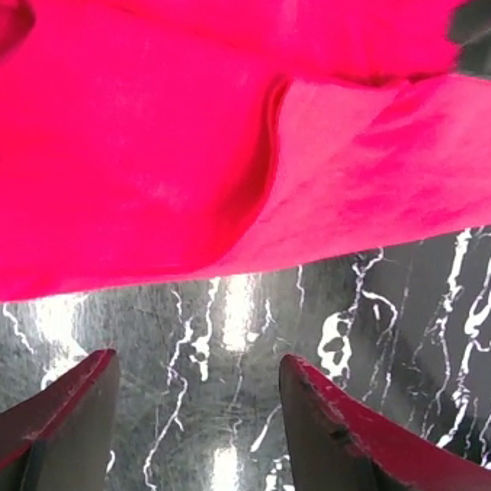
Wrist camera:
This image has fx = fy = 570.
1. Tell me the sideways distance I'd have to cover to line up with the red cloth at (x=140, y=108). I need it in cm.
Left by 2.5 centimetres.
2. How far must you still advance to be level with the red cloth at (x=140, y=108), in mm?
121 millimetres.
